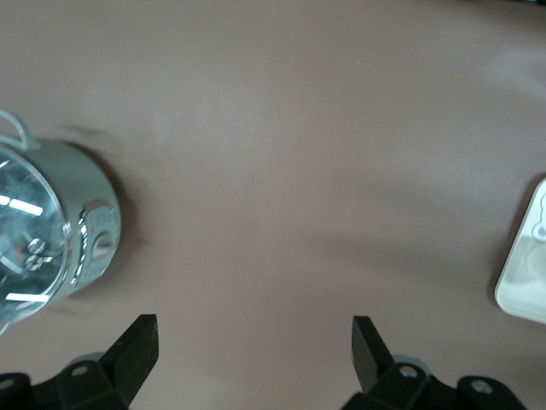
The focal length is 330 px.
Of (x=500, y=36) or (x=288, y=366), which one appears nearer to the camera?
(x=500, y=36)

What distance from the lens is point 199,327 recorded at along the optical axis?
1.846 ft

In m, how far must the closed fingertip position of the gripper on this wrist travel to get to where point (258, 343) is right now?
0.429

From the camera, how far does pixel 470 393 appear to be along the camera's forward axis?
9.5 centimetres

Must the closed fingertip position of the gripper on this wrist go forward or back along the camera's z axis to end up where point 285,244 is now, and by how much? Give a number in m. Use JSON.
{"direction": "forward", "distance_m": 0.364}

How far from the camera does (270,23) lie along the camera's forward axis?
0.479 m

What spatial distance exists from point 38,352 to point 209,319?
0.328 metres

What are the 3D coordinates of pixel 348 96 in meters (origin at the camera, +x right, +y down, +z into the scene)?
(0.107, -0.166, 0.486)

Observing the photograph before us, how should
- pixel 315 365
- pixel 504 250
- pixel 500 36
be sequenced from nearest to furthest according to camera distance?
pixel 500 36 < pixel 504 250 < pixel 315 365

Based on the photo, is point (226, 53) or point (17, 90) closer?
point (226, 53)

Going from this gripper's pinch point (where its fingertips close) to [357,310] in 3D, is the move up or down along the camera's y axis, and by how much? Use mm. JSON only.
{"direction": "down", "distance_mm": 103}

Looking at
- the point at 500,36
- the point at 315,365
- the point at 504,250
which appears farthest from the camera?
the point at 315,365

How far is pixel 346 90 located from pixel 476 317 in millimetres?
411

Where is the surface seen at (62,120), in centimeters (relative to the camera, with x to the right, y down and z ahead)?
(-34.1, -14.2, 52.4)

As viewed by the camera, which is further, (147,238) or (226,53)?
(147,238)

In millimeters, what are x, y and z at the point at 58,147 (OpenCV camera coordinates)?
(-310, -87, 467)

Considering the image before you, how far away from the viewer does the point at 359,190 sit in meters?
0.507

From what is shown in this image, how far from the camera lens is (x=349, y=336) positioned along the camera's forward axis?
1.786 feet

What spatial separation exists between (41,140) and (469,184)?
2.061ft

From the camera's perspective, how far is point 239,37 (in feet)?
1.592

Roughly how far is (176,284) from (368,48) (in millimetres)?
476

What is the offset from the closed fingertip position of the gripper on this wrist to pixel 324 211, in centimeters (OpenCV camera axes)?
(8.6, -5.8, 35.1)

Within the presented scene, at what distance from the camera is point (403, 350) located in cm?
54.1

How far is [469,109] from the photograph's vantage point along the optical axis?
477 mm

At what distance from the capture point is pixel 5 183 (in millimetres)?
473

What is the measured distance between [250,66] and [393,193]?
0.945 feet

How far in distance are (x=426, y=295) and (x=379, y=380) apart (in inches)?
18.67
